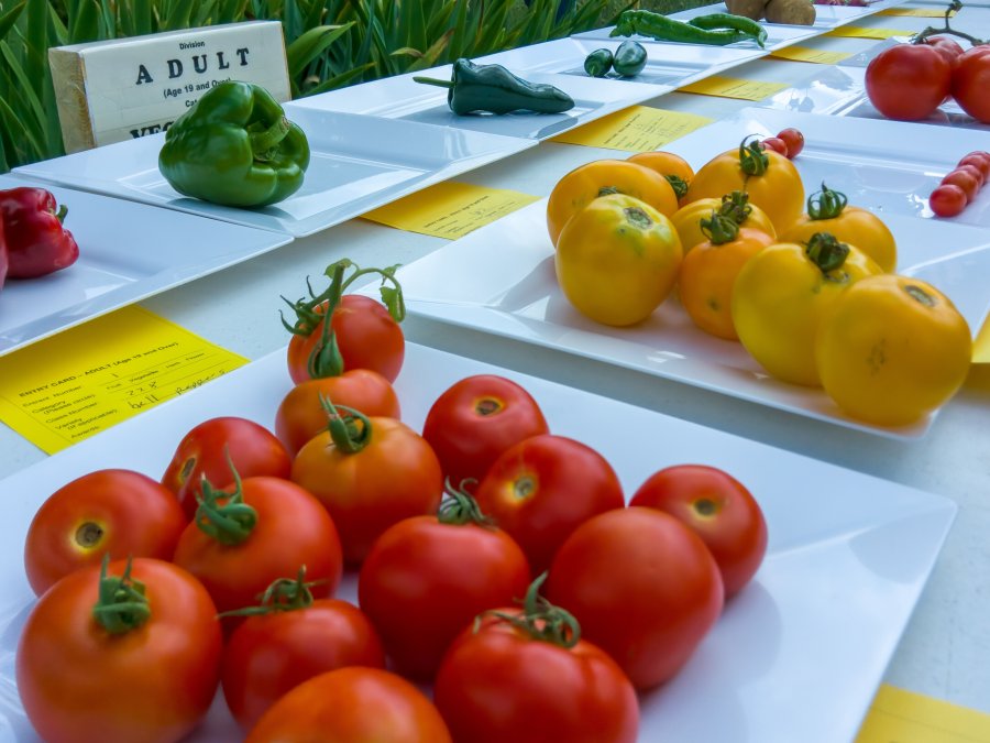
far object the red tomato @ (639, 589) vs the green chili pepper @ (497, 91): The green chili pepper.
far object the yellow tomato @ (892, 350) vs the yellow paper card @ (450, 209): The yellow paper card.
the yellow tomato @ (892, 350) width: 71 millimetres.
the white rectangular platter @ (328, 185) distance from viewpoint: 1003 millimetres.
the green chili pepper @ (497, 91) real-world length: 129 millimetres.
